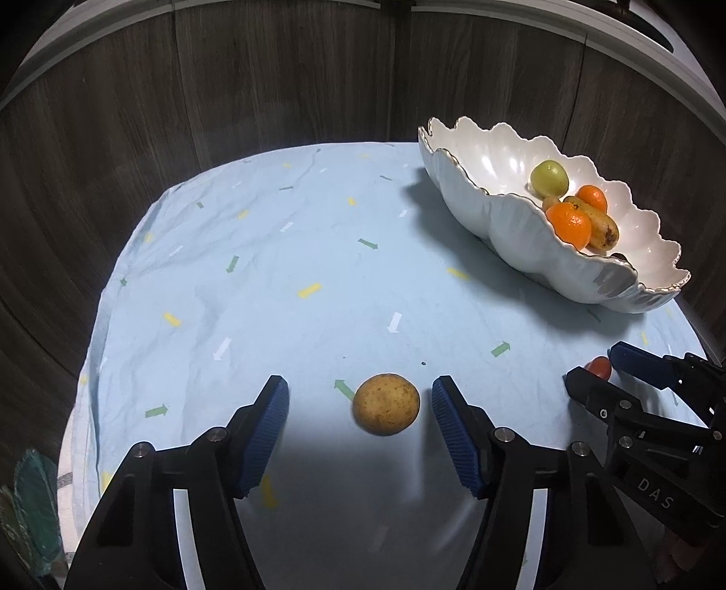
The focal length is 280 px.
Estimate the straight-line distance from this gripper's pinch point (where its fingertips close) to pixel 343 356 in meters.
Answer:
0.015

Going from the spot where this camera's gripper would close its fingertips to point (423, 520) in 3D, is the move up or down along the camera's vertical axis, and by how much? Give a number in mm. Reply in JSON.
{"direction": "down", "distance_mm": 53}

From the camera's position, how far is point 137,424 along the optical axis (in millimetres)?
102

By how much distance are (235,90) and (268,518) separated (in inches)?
18.72

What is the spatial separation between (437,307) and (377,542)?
5.11 inches

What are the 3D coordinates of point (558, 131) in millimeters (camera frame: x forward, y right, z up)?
(309, 337, 299)

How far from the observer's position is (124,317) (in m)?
0.142

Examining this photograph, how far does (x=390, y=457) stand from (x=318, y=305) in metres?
0.091

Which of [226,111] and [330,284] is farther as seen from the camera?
[226,111]

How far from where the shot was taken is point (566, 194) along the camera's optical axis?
25.4 centimetres

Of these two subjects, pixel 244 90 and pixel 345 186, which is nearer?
pixel 345 186

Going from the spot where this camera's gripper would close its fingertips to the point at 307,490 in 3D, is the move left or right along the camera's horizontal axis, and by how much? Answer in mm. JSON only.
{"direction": "left", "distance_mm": 21}

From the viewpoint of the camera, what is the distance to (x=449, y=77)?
1.250 feet

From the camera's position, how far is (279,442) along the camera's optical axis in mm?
109

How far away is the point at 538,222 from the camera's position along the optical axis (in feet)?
0.374

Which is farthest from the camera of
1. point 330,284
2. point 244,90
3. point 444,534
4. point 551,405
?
point 244,90

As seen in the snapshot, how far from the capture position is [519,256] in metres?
0.146

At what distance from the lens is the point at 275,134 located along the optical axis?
387 millimetres

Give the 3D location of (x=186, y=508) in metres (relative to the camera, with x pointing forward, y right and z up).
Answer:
(0.081, -0.077, -0.089)

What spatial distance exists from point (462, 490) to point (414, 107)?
0.645 metres

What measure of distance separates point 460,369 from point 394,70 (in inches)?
24.85

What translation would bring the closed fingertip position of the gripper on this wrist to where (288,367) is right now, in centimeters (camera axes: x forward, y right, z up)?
(0.2, -3.5, 0.5)

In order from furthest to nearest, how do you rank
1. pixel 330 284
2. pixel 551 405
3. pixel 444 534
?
pixel 330 284 > pixel 551 405 > pixel 444 534

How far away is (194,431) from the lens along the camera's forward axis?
0.349ft

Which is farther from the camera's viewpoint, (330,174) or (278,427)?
(330,174)

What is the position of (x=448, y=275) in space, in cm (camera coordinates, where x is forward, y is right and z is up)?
(18.0, 6.0, 2.2)

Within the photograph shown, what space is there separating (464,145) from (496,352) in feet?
0.773
